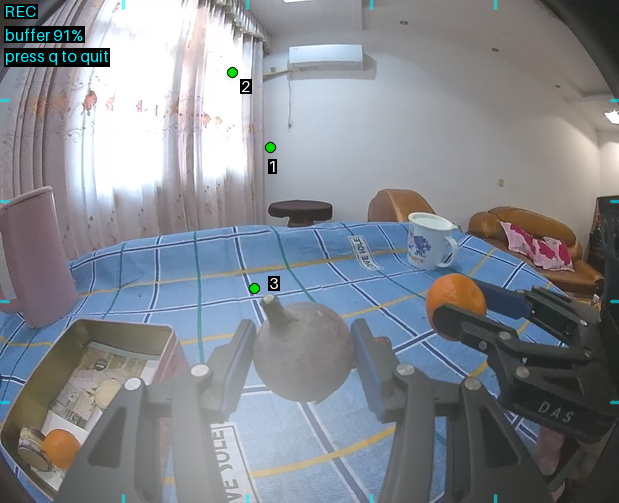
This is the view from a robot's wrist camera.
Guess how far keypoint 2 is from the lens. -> 151 centimeters.
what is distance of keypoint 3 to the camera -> 35 centimeters.
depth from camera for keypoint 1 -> 238 centimeters.
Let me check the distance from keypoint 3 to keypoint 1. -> 245 centimeters.
